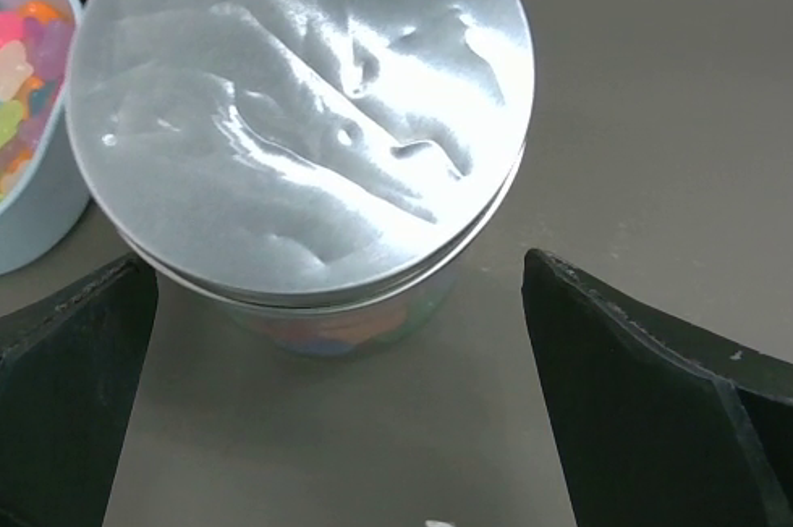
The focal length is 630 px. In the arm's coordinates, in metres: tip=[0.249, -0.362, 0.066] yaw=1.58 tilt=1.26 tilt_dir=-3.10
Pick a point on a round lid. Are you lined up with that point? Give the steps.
Round lid: pixel (300, 71)
Where the gripper would land if it went straight down: (335, 268)
Offset right in the picture ~ -0.003 m
Offset up in the picture ~ 0.023 m
Picture right, in the arm's axes = (cos(yaw), sin(yaw)) = (cos(1.58), sin(1.58)) = (-0.009, 1.000)
Picture up, in the arm's axes = (-sin(yaw), cos(yaw)) = (-1.000, -0.009)
Move = offset right * picture right + offset up * picture up = -0.003 * (-0.009, 1.000) + 0.023 * (-1.000, -0.009) = (-0.023, -0.003) m
Goal = tip + move = (0.249, -0.362) + (-0.023, -0.003) = (0.226, -0.365) m
Length of the move = sqrt((-0.023)**2 + (-0.003)**2) = 0.023 m
Lined up (within 0.02 m)? 0.023 >= 0.02, so no
